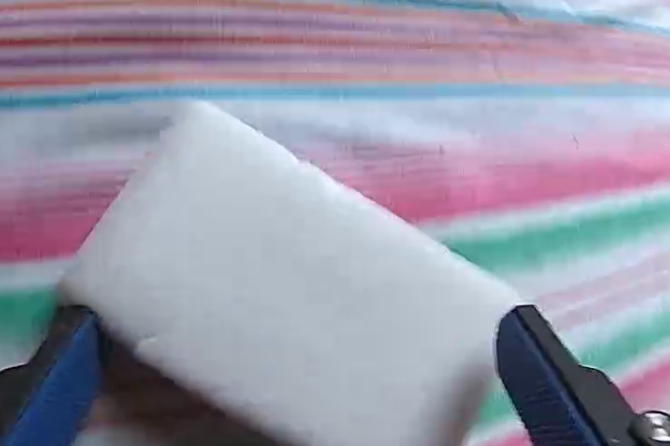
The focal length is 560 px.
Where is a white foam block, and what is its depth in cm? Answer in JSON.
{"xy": [247, 276], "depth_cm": 11.7}
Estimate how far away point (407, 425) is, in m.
0.113
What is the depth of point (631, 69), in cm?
21.3
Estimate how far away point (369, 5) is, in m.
0.173
